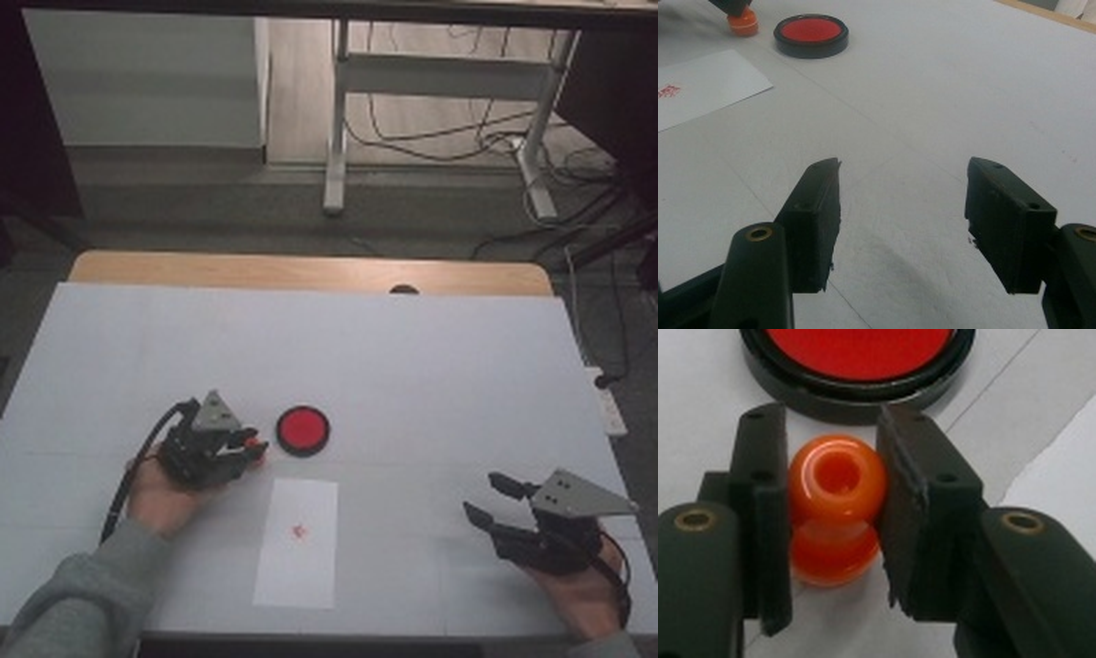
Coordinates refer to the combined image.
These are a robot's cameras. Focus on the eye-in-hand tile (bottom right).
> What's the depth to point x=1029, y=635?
Maybe 65 mm.
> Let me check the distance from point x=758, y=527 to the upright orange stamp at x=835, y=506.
20 mm
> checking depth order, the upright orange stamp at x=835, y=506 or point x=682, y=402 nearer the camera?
I'd say the upright orange stamp at x=835, y=506.
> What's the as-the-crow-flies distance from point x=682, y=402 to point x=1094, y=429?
Close to 115 mm.
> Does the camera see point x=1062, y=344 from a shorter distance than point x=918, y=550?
no
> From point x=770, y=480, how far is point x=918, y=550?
It comes to 27 mm.
